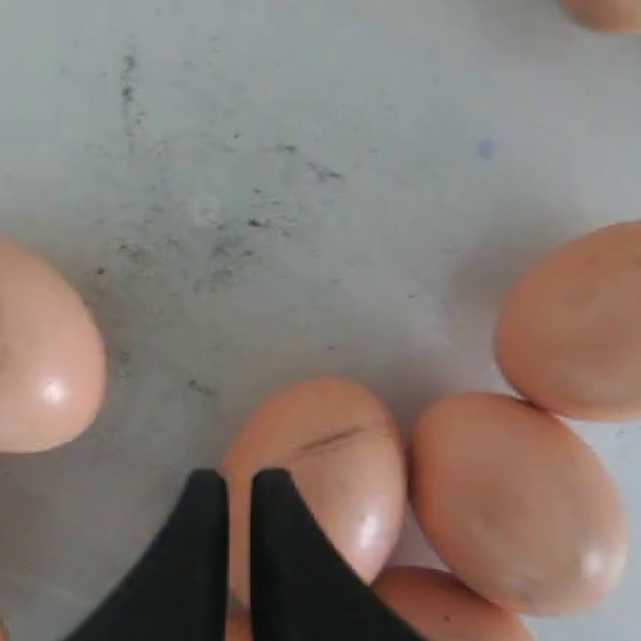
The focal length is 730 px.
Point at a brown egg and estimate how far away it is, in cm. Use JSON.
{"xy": [516, 503], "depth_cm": 15.2}
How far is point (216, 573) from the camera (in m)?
0.09
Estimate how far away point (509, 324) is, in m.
0.16
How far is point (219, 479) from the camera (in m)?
0.12
